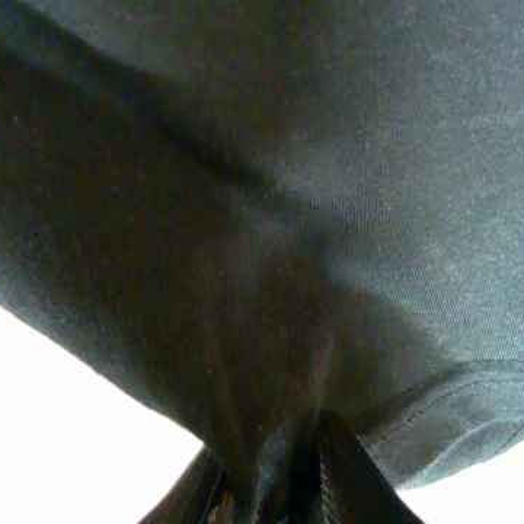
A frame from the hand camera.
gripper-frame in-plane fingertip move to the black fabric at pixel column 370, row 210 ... Right: 2 centimeters, up: 3 centimeters.
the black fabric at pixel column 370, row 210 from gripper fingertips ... 6 centimeters.
